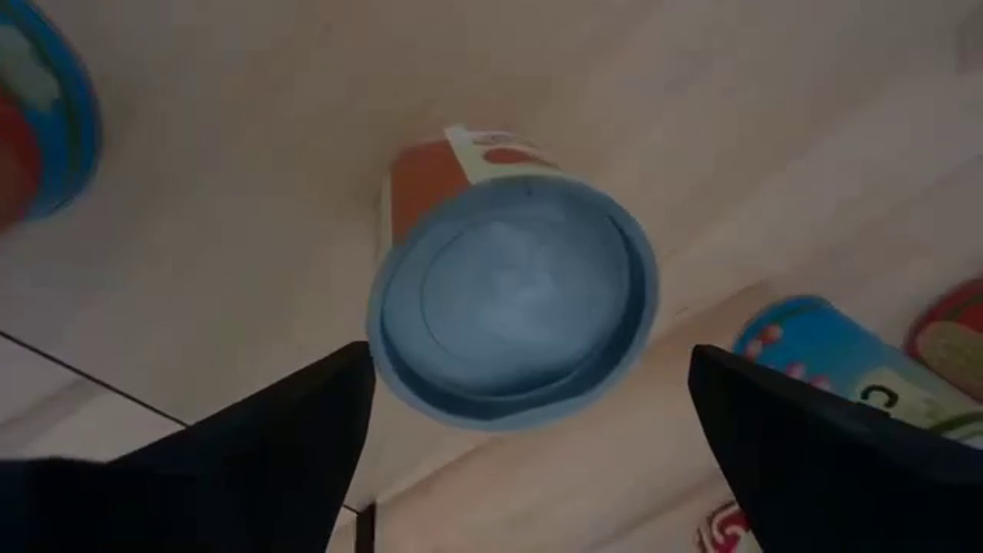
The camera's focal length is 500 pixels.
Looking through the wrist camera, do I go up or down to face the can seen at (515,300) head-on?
Up

